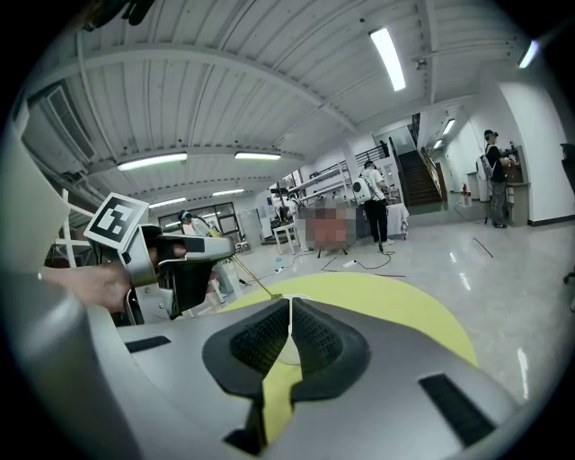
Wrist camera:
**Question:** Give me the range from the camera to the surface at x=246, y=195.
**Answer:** It's roughly 16.9 feet from the lens.

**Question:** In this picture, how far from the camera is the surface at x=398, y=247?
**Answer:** Roughly 6.6 feet.

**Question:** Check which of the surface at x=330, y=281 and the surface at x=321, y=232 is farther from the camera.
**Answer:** the surface at x=321, y=232

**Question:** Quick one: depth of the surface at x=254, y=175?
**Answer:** Its depth is about 16.0 feet.

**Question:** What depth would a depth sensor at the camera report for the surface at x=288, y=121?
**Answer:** Its depth is about 8.2 feet.

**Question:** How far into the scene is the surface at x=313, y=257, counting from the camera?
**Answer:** About 9.6 feet from the camera.

